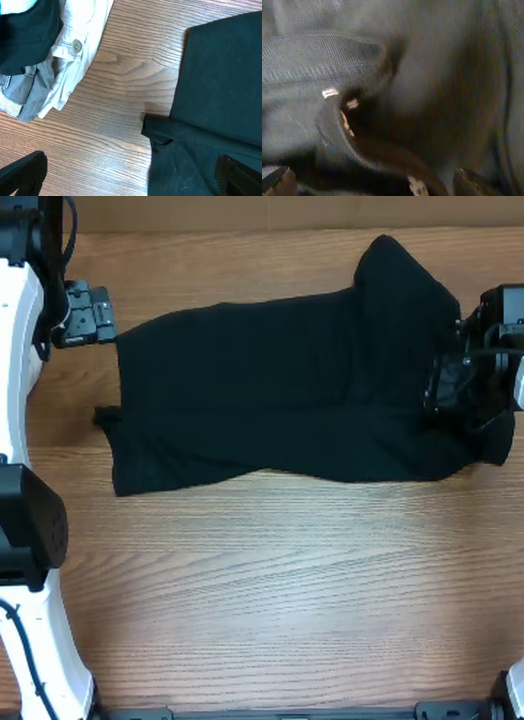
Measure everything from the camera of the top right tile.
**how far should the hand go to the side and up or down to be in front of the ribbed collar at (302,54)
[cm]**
3.4 cm to the left and 3.2 cm up

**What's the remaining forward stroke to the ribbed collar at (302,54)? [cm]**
around 4.8 cm

